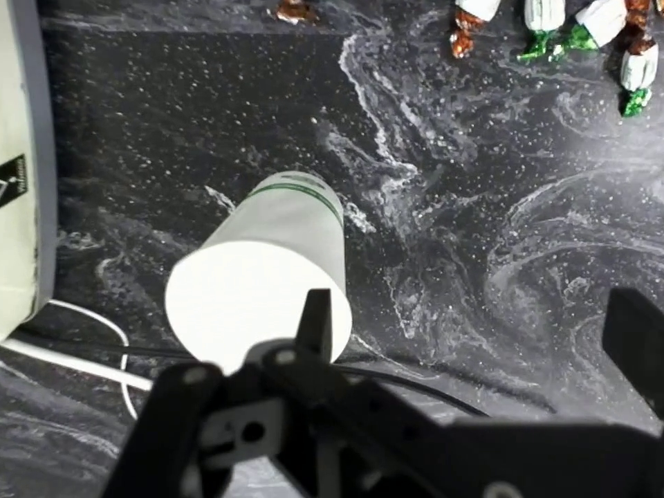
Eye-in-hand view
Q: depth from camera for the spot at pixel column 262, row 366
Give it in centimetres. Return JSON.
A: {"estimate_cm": 11.4}
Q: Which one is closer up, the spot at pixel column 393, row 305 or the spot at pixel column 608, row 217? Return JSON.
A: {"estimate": "spot at pixel column 608, row 217"}
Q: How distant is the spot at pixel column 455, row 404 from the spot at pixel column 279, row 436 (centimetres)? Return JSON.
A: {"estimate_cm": 30.9}
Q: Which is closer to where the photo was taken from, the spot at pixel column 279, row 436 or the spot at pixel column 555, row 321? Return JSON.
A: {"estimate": "spot at pixel column 279, row 436"}
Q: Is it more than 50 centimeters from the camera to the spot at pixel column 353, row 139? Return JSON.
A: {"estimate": false}
